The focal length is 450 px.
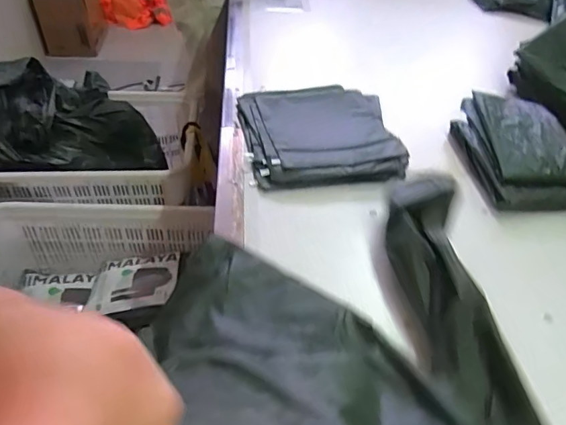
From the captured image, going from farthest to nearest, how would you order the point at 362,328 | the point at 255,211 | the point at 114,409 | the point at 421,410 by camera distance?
the point at 255,211, the point at 362,328, the point at 421,410, the point at 114,409

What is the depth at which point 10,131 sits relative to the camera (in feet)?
5.266

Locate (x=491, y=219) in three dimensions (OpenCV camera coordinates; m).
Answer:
(0.385, 0.013, 0.822)

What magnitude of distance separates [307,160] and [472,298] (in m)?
0.435

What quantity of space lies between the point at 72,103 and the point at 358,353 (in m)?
1.660

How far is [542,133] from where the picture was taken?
932 millimetres

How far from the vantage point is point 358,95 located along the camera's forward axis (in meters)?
1.116

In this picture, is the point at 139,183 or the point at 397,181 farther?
the point at 139,183

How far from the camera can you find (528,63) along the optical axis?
1.182m

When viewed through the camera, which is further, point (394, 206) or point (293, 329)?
point (394, 206)

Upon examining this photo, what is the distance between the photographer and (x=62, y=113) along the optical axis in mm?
1738

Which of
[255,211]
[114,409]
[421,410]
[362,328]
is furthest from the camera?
[255,211]

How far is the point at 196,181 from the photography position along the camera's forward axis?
185.2 cm

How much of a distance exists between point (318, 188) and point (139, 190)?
2.983 feet

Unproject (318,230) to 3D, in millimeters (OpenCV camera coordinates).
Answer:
(65, 33, 822)

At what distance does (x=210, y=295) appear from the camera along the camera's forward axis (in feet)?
2.172

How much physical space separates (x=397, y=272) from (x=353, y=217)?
0.542ft

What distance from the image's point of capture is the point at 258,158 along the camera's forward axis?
897mm

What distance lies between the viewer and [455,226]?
761 mm

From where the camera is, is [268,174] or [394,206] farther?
[268,174]

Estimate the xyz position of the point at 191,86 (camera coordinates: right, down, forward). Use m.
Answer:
(-0.375, -0.514, 1.890)

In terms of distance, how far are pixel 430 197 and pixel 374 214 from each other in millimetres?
141

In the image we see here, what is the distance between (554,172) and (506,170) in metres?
0.087
